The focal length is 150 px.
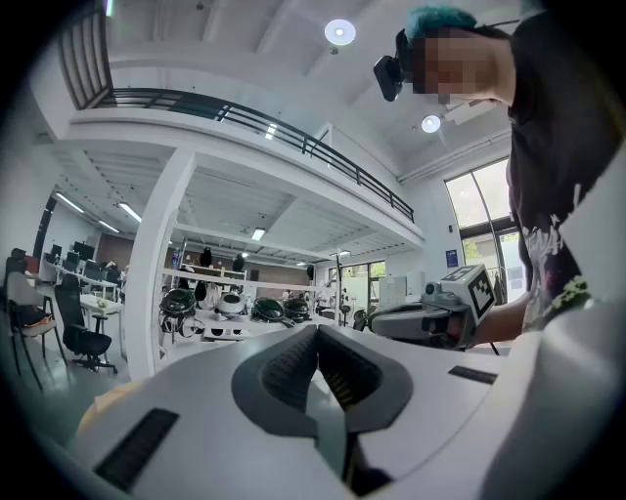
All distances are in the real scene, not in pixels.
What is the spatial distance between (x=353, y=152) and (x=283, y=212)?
8.058ft

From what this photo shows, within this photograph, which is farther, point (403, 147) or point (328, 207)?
point (403, 147)

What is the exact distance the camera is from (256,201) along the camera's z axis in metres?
2.486

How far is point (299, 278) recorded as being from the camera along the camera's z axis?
5.866m

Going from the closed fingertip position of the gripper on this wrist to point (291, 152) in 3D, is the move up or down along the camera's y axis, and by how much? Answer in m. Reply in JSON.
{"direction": "up", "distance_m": 1.271}

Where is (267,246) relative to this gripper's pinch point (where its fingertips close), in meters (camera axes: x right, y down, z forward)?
(-0.531, -0.095, 1.415)

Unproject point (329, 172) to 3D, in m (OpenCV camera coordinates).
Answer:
(0.172, -1.095, 1.922)

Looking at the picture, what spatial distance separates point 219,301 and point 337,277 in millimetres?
1444

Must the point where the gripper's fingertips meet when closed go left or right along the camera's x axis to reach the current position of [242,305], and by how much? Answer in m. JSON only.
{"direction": "left", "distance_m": 0.812}

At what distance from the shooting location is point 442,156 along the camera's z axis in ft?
10.272

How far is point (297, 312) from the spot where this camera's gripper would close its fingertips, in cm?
172.2

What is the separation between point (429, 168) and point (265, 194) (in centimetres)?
483.7

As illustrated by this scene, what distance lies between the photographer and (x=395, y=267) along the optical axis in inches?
172.67

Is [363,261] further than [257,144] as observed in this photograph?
Yes

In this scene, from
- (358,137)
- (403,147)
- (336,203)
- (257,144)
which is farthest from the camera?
(403,147)

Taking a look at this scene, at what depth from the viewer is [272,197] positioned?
238.0cm

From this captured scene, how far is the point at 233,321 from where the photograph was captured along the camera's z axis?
4.093 feet

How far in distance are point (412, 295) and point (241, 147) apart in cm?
479.0

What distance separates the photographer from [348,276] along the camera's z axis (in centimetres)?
618.3

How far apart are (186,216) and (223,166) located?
2.389m

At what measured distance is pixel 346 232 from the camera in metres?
3.711

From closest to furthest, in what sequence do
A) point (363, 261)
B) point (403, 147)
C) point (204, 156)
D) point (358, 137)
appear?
1. point (204, 156)
2. point (358, 137)
3. point (403, 147)
4. point (363, 261)

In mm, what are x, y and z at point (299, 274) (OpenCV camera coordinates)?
(-685, 988, 5886)

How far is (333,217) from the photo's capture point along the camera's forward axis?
2.979m

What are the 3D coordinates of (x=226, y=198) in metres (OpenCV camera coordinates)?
(-1.648, -0.948, 2.379)

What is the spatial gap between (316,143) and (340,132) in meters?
1.552
